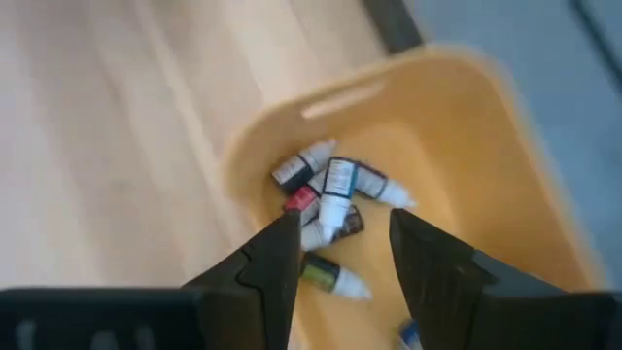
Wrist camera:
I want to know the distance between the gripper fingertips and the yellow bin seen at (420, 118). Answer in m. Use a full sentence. The Euclidean distance from the gripper fingertips to the yellow bin is 0.128 meters.
